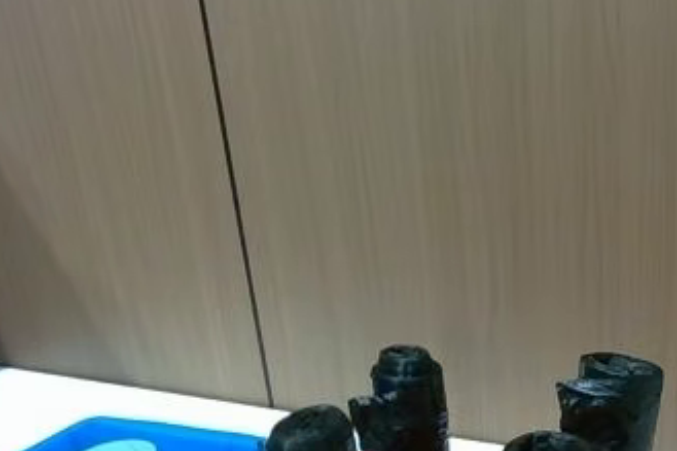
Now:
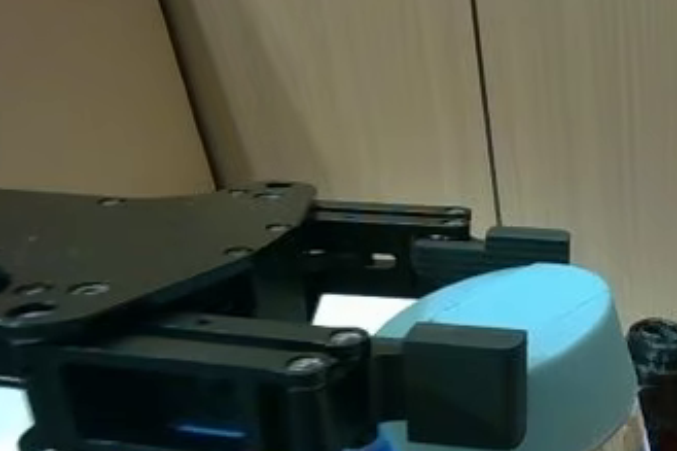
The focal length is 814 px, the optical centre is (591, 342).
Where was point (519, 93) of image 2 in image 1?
[269, 199]
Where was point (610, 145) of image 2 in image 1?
[353, 237]
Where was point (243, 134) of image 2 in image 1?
out of view
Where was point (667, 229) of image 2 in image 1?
[408, 304]
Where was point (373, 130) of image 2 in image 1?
[123, 241]
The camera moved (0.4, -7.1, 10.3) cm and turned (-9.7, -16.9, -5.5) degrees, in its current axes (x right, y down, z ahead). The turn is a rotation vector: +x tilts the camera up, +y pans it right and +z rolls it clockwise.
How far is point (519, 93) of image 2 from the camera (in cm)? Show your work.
Same point in image 1: (269, 199)
Lens distortion: small
With the camera's turn undone = (269, 199) rotated by (9.7, 16.9, 5.5) degrees = (537, 46)
Parallax in y = 46 - 93 = -47 px
Pixels from centre = 46 - 342 = -296 px
Depth = (focal length · move down - pixels from centre · move ahead) / parallax = (814 · (-7.1) - (-296) · 10.3) / (-47) = (-5779.4 - (-3048.8)) / (-47) = -2730.6 / (-47) = 58.1 cm
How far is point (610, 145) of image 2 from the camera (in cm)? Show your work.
Same point in image 1: (353, 237)
Lens distortion: small
With the camera's turn undone = (353, 237) rotated by (9.7, 16.9, 5.5) degrees = (613, 88)
Parallax in y = 88 - 145 = -57 px
Pixels from centre = 88 - 342 = -254 px
Depth = (focal length · move down - pixels from centre · move ahead) / parallax = (814 · (-7.1) - (-254) · 10.3) / (-57) = (-5779.4 - (-2616.2)) / (-57) = -3163.2 / (-57) = 55.5 cm
